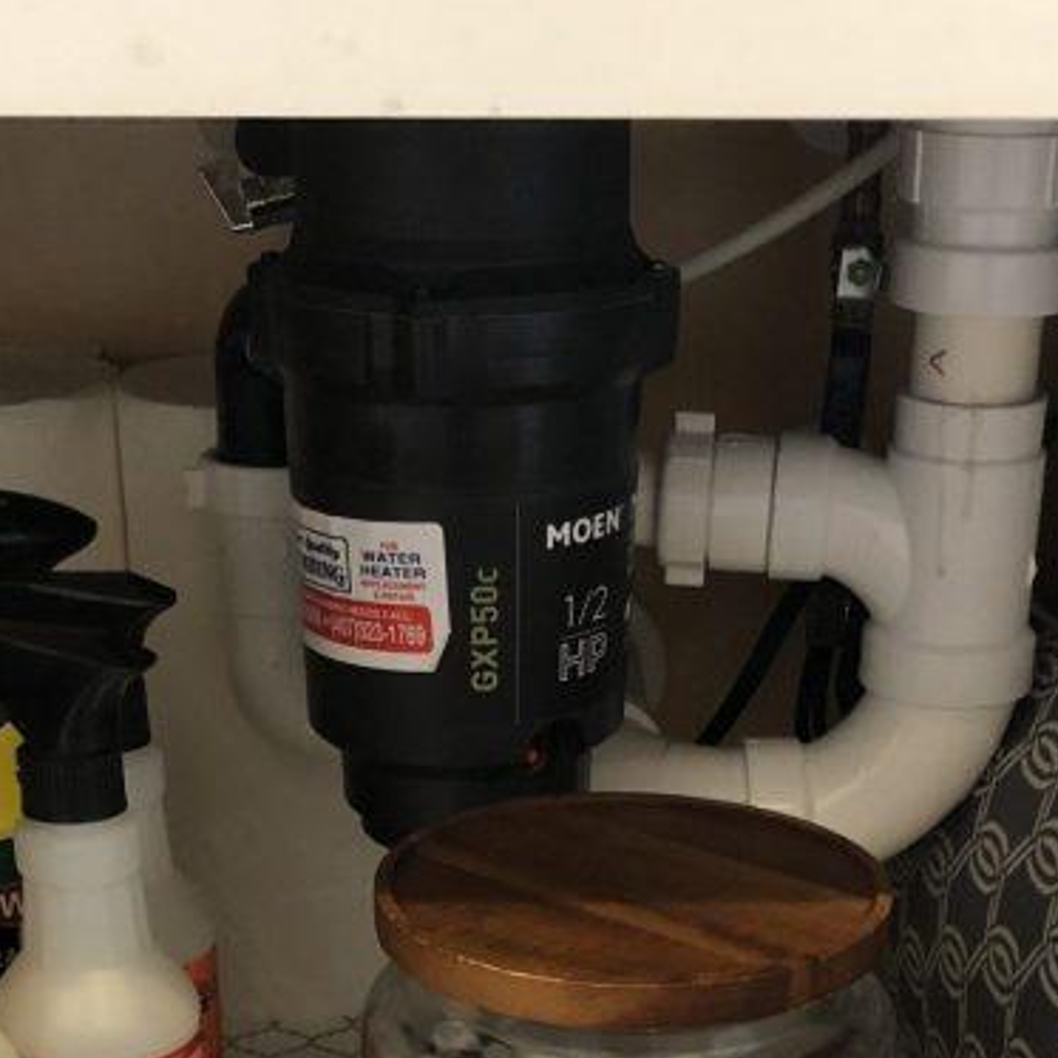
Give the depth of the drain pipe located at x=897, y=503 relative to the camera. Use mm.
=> About 1229 mm
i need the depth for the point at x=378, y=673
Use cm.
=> About 115.4 cm
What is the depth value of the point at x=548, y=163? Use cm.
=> About 108.3 cm
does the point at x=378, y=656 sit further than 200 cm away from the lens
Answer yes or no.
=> No
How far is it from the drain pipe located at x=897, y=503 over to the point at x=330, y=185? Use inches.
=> About 9.5 in
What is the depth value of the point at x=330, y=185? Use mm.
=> About 1093 mm
